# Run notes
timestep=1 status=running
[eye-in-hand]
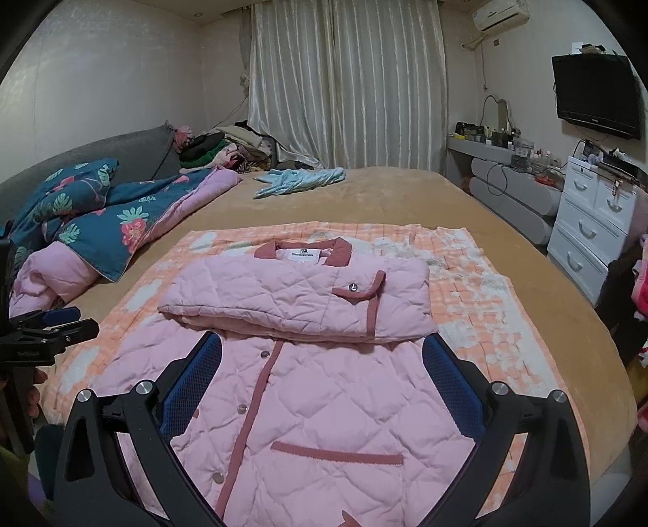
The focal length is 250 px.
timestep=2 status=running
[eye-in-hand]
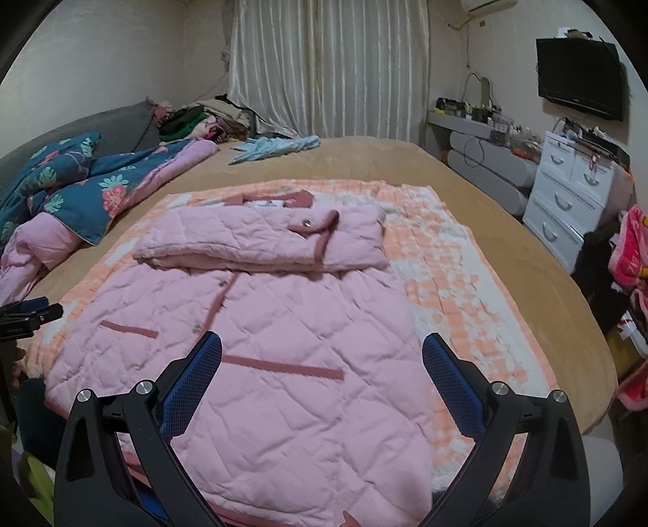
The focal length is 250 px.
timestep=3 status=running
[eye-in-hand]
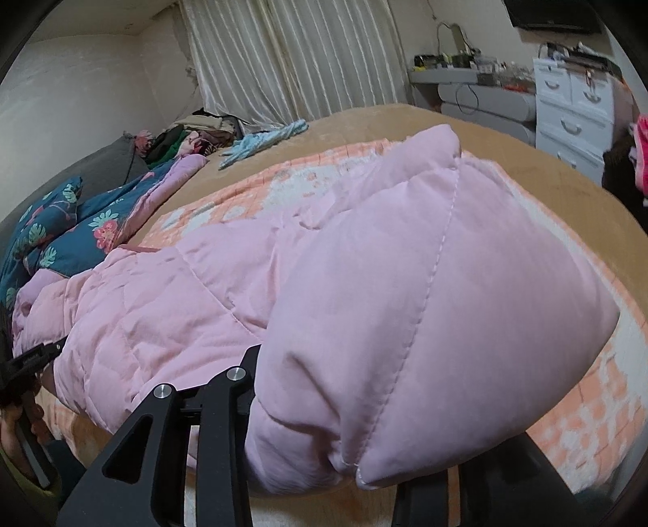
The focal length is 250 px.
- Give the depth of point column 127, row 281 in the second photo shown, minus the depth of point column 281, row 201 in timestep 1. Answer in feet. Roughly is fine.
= -2
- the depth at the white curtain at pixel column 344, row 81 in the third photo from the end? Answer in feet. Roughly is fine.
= 7
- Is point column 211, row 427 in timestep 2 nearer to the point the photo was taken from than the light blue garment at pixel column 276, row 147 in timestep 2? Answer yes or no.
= Yes
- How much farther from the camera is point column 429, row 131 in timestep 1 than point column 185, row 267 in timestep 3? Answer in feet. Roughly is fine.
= 7
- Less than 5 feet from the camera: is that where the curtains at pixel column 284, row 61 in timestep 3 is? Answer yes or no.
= No
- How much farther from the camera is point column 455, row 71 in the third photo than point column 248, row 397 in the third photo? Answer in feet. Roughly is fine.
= 4
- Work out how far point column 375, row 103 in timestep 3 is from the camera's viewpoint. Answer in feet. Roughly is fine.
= 7
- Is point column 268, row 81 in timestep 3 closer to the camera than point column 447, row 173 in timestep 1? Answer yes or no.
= Yes
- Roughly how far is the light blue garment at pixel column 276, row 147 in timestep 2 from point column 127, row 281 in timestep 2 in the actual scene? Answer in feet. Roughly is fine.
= 3
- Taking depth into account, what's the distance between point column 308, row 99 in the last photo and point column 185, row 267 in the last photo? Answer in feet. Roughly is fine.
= 9
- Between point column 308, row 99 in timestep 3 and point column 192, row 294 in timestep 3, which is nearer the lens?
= point column 192, row 294 in timestep 3
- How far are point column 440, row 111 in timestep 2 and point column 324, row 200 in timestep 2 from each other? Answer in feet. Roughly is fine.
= 8
